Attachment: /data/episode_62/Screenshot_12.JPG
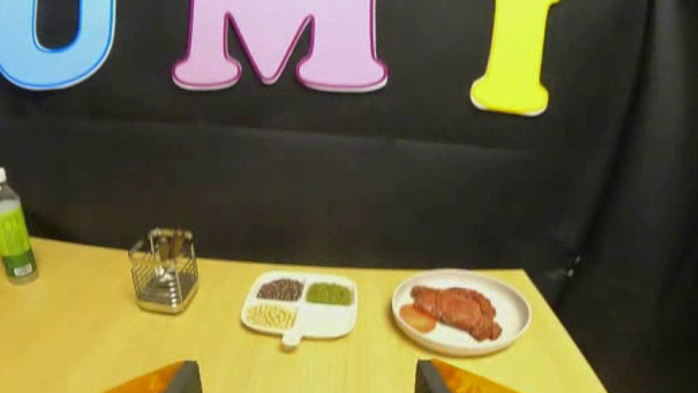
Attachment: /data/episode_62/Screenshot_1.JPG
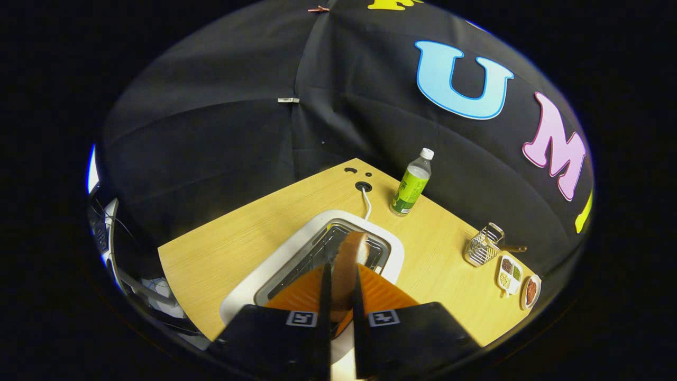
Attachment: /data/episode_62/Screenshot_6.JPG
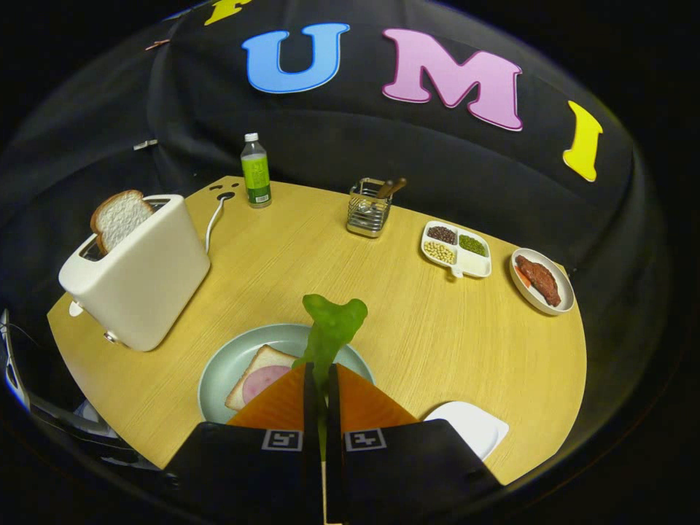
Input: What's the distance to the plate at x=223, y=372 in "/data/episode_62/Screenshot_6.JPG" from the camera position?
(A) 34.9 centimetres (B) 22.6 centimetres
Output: (B) 22.6 centimetres
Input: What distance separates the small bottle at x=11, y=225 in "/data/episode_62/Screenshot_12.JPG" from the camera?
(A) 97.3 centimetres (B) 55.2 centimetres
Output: (B) 55.2 centimetres
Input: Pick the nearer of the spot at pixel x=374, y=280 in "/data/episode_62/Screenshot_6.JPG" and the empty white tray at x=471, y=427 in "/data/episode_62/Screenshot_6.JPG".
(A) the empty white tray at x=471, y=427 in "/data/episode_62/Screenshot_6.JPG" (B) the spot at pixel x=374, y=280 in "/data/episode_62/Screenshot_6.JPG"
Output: (A) the empty white tray at x=471, y=427 in "/data/episode_62/Screenshot_6.JPG"
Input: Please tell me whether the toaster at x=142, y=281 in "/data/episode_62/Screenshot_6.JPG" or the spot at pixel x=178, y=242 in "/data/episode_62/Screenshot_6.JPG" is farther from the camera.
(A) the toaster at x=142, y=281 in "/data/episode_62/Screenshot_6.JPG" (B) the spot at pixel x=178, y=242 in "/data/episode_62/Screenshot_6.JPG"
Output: (B) the spot at pixel x=178, y=242 in "/data/episode_62/Screenshot_6.JPG"
